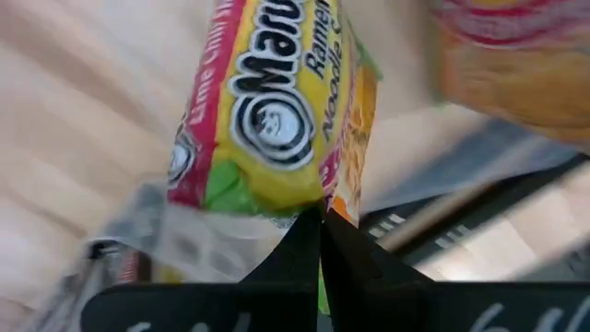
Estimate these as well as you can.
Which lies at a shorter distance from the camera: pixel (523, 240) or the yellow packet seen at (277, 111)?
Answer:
The yellow packet seen at (277, 111).
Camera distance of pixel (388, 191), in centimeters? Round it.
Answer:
About 25 cm.
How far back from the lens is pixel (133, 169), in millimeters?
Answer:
About 237 mm.
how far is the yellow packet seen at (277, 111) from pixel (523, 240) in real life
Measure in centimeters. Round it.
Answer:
About 29 cm.
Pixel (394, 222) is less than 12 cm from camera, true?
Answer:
No.
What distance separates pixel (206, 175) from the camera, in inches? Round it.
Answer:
About 3 in.
